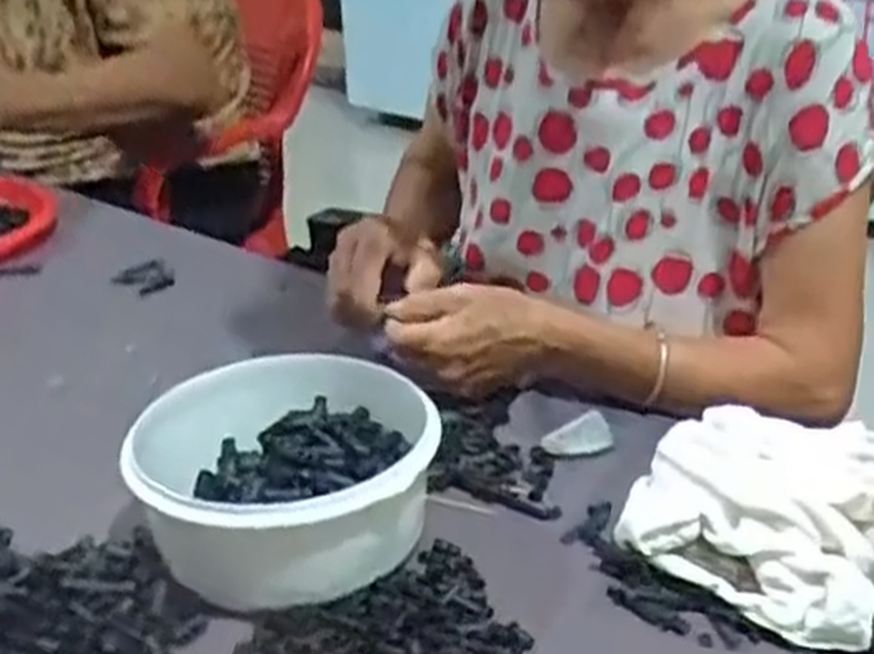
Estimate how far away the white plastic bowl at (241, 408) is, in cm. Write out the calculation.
Edge pixels: (119, 451), (437, 449)
Physical size ~ 17.4 cm
Apparent size = sqrt((437 - 119)**2 + (451 - 449)**2) = 318 px
Focal length ~ 1090 px
Distance from the camera = focal length * physical size / apparent size = 1090 * 17.4 / 318 = 59.6 cm
